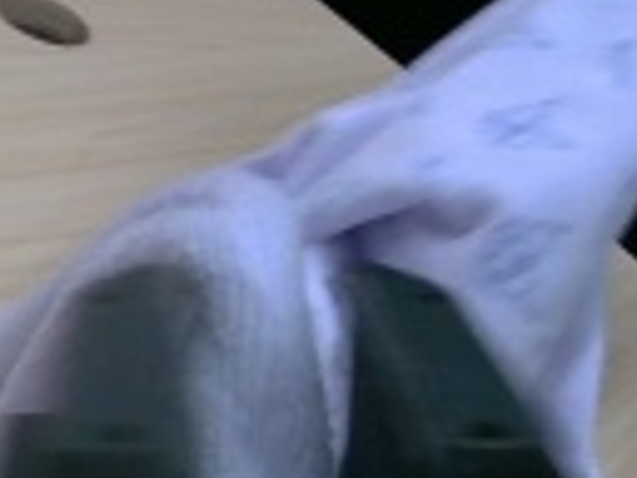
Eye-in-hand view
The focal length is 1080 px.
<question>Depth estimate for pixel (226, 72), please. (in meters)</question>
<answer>0.574 m</answer>
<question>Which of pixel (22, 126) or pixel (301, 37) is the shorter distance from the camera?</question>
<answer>Pixel (22, 126)</answer>
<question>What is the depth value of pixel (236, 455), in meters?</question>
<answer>0.095 m</answer>
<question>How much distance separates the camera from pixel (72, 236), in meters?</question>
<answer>0.399 m</answer>
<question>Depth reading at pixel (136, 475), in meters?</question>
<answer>0.075 m</answer>
